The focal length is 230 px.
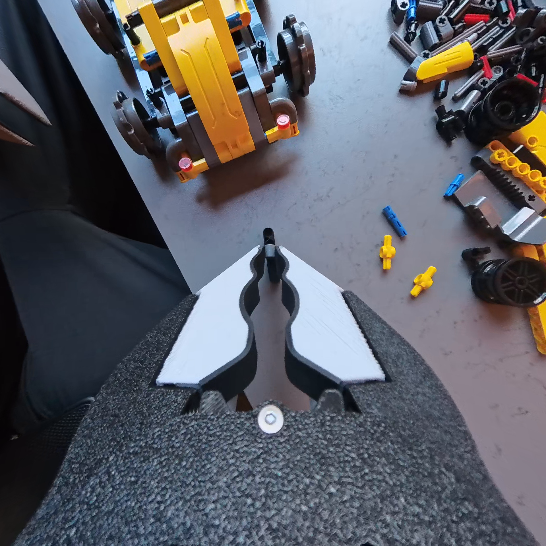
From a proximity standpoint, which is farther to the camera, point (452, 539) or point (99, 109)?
point (99, 109)

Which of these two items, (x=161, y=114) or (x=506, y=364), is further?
(x=506, y=364)

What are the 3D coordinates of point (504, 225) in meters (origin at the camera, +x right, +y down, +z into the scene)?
(0.150, -0.031, 0.149)

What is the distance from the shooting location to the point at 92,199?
315mm

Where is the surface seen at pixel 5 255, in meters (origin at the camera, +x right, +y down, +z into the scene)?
(-0.287, -0.018, 0.246)

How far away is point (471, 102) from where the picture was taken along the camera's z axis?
153 millimetres

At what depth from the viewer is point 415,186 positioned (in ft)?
0.528

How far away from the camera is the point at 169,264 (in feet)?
0.793

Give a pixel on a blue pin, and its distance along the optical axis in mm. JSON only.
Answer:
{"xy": [394, 221], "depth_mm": 157}

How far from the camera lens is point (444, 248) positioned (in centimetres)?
15.9

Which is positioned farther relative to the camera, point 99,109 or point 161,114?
point 99,109

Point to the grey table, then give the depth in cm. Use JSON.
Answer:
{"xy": [325, 192], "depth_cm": 16.6}

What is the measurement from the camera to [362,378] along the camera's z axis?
0.211 ft

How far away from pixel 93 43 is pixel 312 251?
0.236m

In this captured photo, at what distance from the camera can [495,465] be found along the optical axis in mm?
153

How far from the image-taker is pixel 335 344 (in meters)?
0.074

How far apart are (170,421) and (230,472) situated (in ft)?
0.057

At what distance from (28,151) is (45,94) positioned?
0.069 m

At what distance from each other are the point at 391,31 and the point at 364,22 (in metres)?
0.020

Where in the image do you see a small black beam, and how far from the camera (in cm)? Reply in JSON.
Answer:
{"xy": [268, 236], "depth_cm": 16.4}
